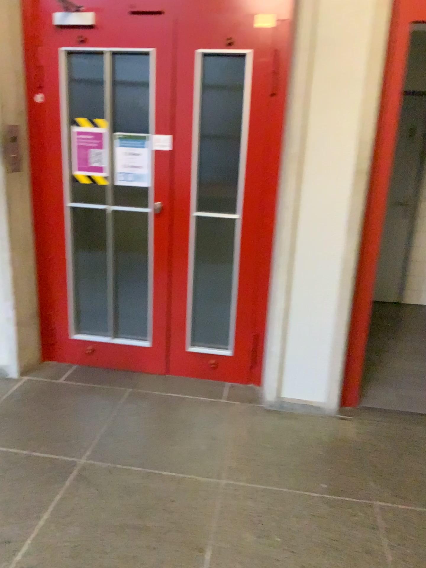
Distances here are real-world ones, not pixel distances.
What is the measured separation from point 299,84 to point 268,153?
16.7 inches

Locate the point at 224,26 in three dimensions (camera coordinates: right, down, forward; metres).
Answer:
(0.06, -1.33, 2.50)

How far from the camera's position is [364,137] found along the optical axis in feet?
7.54

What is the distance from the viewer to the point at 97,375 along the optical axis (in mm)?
3064

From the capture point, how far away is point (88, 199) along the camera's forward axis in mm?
2900

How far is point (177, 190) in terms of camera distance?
2773 millimetres

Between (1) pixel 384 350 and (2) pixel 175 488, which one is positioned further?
(1) pixel 384 350

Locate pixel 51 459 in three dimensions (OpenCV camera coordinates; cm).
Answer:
(-75, 85, 221)

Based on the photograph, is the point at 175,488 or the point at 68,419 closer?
the point at 175,488

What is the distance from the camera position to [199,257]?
2865mm

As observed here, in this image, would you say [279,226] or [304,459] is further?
[279,226]

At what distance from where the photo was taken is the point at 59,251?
3016 mm

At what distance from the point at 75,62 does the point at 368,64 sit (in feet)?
5.22

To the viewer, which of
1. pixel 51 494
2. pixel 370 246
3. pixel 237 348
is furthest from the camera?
pixel 237 348

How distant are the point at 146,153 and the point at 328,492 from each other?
2.02 m

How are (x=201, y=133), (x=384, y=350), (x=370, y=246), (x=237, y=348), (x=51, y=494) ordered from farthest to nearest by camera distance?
(x=384, y=350)
(x=237, y=348)
(x=201, y=133)
(x=370, y=246)
(x=51, y=494)

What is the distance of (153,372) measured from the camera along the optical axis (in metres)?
3.09

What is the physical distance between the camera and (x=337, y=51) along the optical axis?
226 centimetres

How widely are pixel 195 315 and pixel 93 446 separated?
993mm

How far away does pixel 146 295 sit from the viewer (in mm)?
2967

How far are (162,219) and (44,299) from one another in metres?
0.97

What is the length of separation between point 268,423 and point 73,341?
1401mm

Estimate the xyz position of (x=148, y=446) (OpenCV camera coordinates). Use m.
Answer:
(-0.32, 0.84, 2.36)
